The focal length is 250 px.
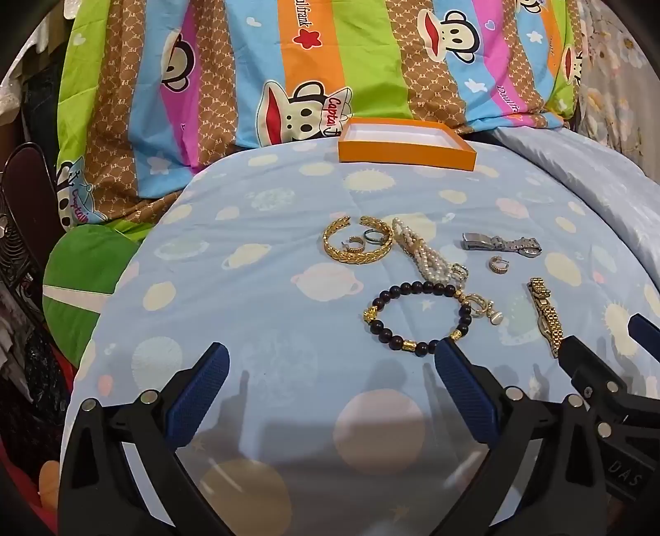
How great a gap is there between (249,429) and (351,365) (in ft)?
0.225

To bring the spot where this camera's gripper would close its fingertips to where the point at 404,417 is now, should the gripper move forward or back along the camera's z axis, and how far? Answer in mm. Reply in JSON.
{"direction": "back", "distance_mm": 19}

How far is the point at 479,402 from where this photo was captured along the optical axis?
0.215 ft

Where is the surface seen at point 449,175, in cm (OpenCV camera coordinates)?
(16.5, -12.8, 30.5)

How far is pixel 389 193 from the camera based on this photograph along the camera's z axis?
270mm

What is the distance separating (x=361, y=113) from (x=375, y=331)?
1.669 ft

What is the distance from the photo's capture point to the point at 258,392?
128mm

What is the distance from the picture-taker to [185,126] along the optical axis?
47.1 centimetres

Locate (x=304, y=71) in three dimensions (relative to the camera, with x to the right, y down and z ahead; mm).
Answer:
(-54, -425, 428)

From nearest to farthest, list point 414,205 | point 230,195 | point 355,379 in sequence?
point 355,379 < point 414,205 < point 230,195

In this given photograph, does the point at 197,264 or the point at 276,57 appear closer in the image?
the point at 197,264

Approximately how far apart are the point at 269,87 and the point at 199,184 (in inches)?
10.27

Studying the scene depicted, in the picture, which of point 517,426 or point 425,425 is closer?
point 517,426

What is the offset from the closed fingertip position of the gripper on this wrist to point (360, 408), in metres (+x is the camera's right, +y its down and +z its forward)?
(0.016, 0.039, -0.013)

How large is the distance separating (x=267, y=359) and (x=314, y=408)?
1.65 inches

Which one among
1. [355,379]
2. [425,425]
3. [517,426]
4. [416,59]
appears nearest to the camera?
[517,426]

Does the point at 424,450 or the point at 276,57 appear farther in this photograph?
the point at 276,57

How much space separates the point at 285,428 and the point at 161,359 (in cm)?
10.3

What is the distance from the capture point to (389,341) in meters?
0.143

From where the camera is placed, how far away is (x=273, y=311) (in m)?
0.170

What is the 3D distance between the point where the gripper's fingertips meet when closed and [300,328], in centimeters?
3.3

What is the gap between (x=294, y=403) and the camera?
0.402 feet

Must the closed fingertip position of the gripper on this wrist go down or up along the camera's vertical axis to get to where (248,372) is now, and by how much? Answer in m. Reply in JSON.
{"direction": "down", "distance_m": 0.028}

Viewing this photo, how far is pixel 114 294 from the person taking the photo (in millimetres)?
194

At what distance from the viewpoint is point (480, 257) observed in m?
0.188

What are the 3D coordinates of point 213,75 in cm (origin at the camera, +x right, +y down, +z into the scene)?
(-29.1, -48.2, 44.8)

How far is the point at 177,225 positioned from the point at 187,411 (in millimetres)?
266
